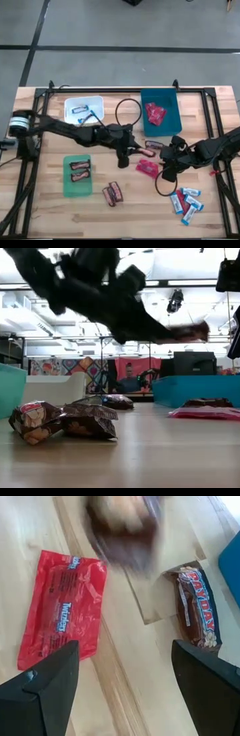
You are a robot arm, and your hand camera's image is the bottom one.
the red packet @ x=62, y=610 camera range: 7.3 inches
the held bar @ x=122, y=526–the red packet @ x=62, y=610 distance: 4.2 inches
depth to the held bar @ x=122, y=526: 8.7 inches
